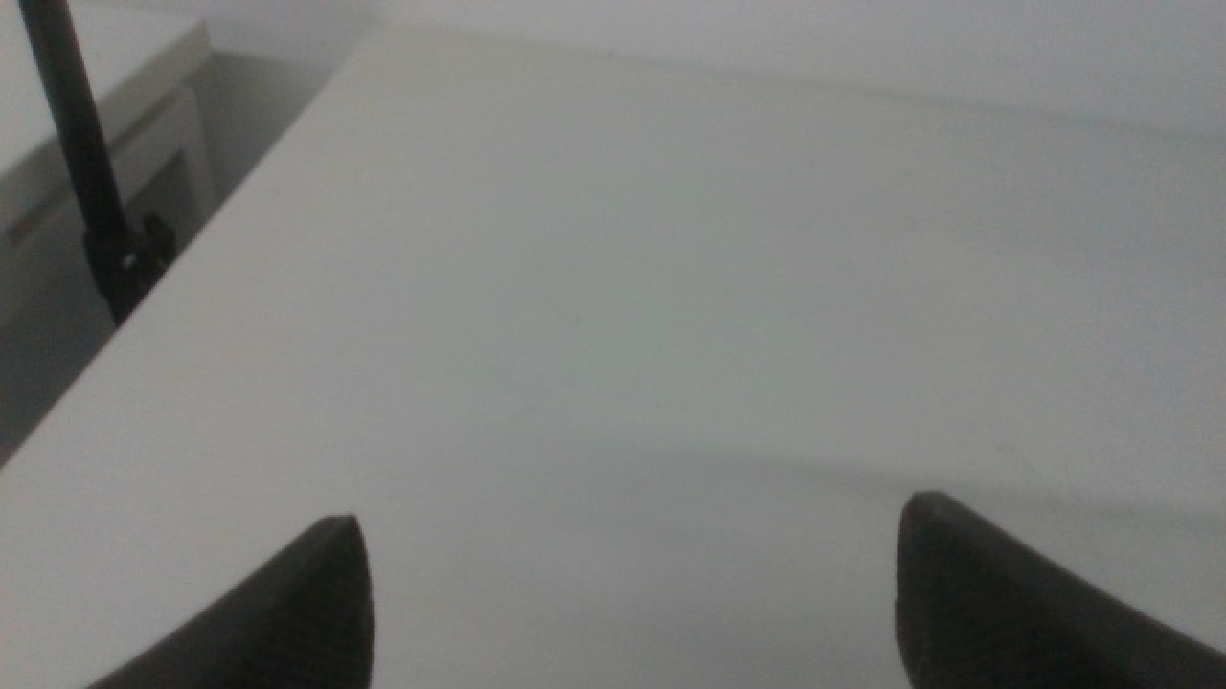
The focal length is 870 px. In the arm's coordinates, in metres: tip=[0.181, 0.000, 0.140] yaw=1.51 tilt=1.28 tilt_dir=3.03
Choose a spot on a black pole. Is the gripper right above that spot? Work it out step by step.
Black pole: at (87, 155)
Spot straight below the gripper: below the picture
Gap right in the picture ≈ -0.226 m
Gap up in the picture ≈ 0.294 m
Picture right, in the arm's axes = (cos(yaw), sin(yaw)) = (cos(1.51), sin(1.51)) = (0.061, 0.998)
Picture up, in the arm's axes = (-sin(yaw), cos(yaw)) = (-0.998, 0.061)
Move = gap right * picture right + gap up * picture up = -0.226 * (0.061, 0.998) + 0.294 * (-0.998, 0.061) = (-0.307, -0.208) m
Target = tip + move = (0.181, 0.000) + (-0.307, -0.208) = (-0.126, -0.208) m
Length of the move = sqrt((-0.307)^2 + (-0.208)^2) = 0.371 m
Lined up (within 0.02 m)? 0.371 >= 0.02, so no
